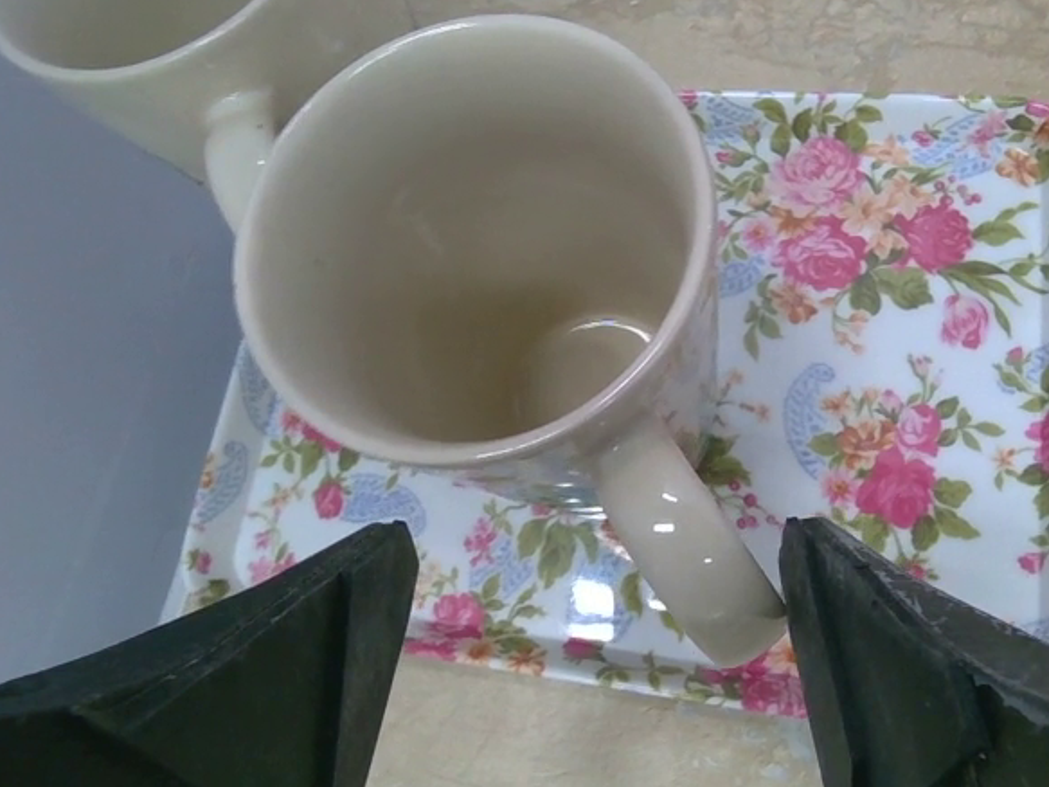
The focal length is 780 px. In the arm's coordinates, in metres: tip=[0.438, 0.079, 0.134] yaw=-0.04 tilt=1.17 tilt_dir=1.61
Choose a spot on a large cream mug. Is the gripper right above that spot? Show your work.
Large cream mug: pixel (466, 209)
Spot straight below the gripper: (598, 536)
Gap right in the image ≈ -0.039 m
Gap up in the image ≈ 0.085 m
Image right, in the arm's axes = (cos(yaw), sin(yaw)) = (cos(-0.04), sin(-0.04)) = (0.999, -0.040)
Image up, in the arm's axes = (-sin(yaw), cos(yaw)) = (0.040, 0.999)
Move = gap right · image right + gap up · image up = -0.039 · (0.999, -0.040) + 0.085 · (0.040, 0.999) = (-0.036, 0.086) m
New position = tip + move = (0.438, 0.079) + (-0.036, 0.086) = (0.402, 0.165) m
Distance to move = √((-0.036)² + 0.086²) = 0.093 m
Lined up (within 0.02 m)? 0.093 ≥ 0.02, so no
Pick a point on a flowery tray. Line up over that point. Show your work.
Flowery tray: pixel (905, 352)
Spot straight below the gripper: (598, 536)
Gap right in the image ≈ 0.081 m
Gap up in the image ≈ 0.078 m
Image right, in the arm's axes = (cos(yaw), sin(yaw)) = (cos(-0.04), sin(-0.04)) = (0.999, -0.040)
Image up, in the arm's axes = (-sin(yaw), cos(yaw)) = (0.040, 0.999)
Move = gap right · image right + gap up · image up = 0.081 · (0.999, -0.040) + 0.078 · (0.040, 0.999) = (0.084, 0.075) m
New position = tip + move = (0.438, 0.079) + (0.084, 0.075) = (0.522, 0.154) m
Distance to move = √(0.084² + 0.075²) = 0.113 m
Lined up already (within 0.02 m)? 0.113 ≥ 0.02, so no
